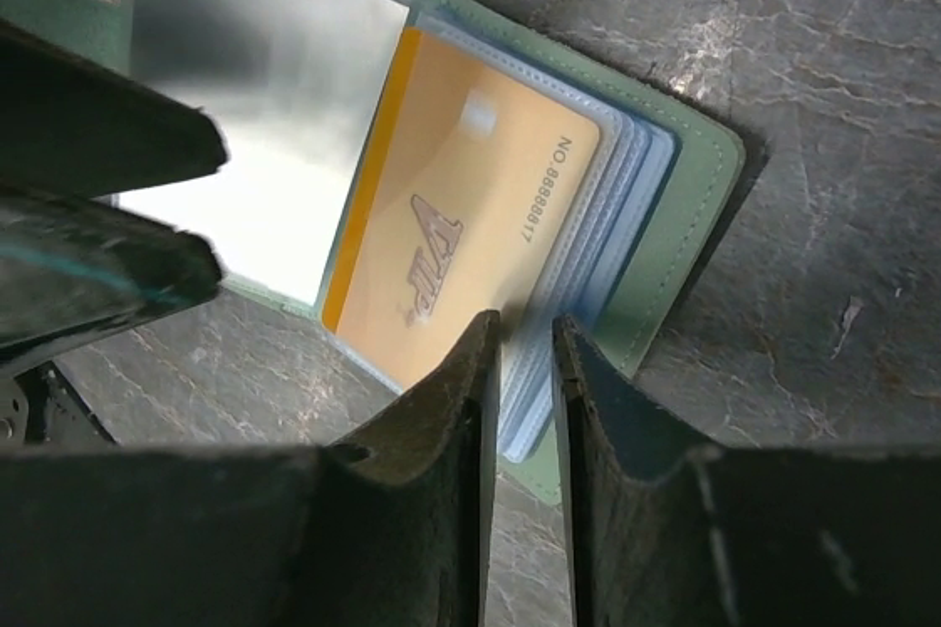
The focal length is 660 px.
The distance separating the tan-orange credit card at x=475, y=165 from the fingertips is four centimetres.
